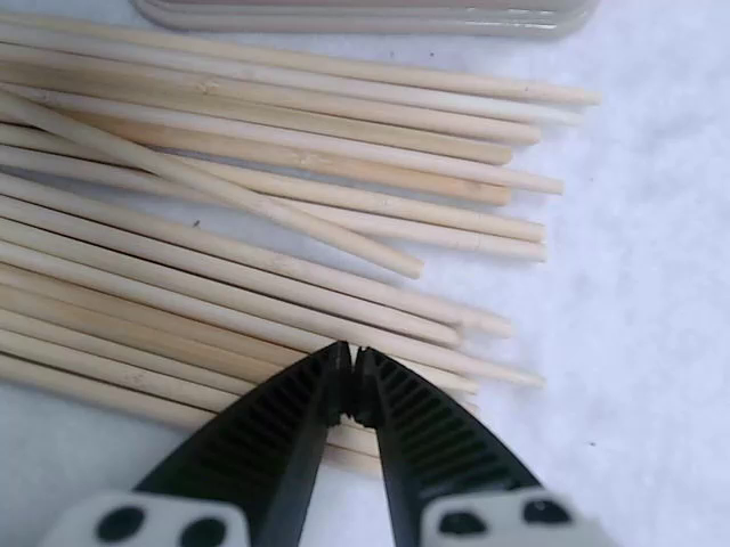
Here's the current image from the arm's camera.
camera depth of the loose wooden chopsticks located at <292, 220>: 6.1 inches
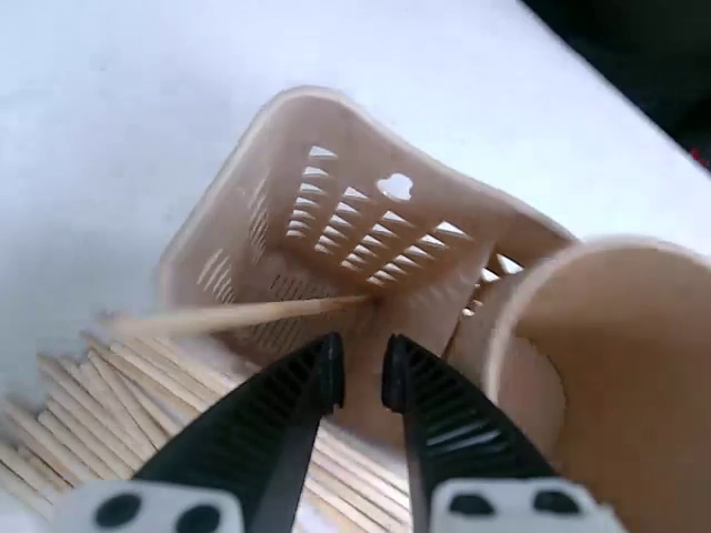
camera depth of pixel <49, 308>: 9.8 inches
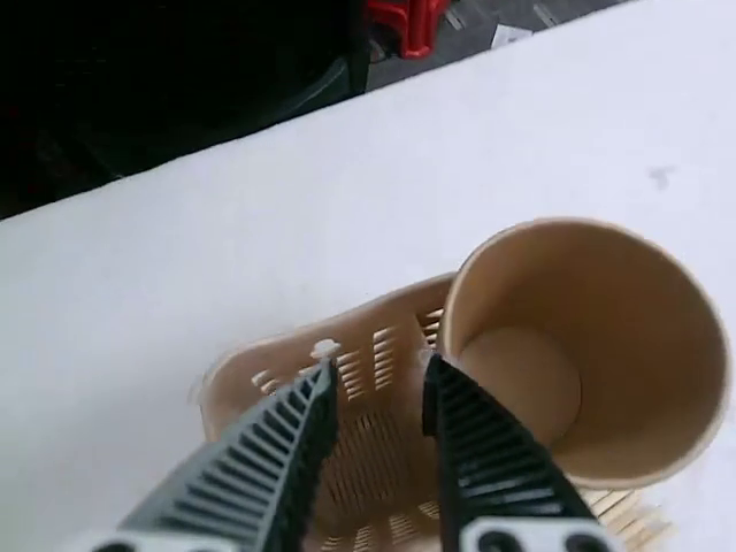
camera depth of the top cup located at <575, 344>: 8.3 inches
